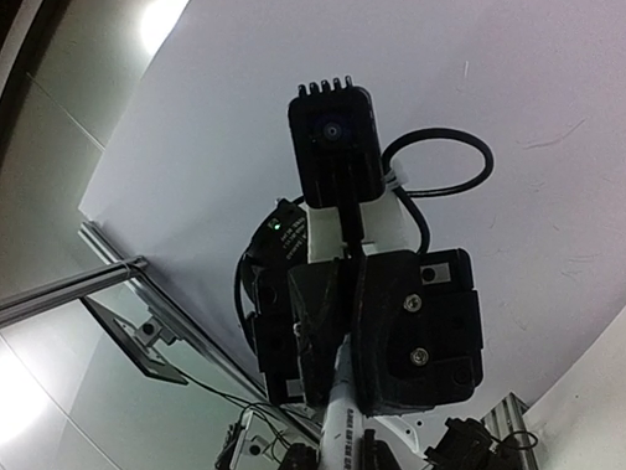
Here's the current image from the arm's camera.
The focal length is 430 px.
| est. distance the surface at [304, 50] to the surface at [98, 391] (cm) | 127.1 |
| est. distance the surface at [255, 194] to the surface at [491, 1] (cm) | 52.1 |
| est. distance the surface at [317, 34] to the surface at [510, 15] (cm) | 32.6 |
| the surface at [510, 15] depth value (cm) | 58.8 |
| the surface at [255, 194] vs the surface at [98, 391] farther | surface at [98, 391] |
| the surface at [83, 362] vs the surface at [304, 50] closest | surface at [304, 50] |
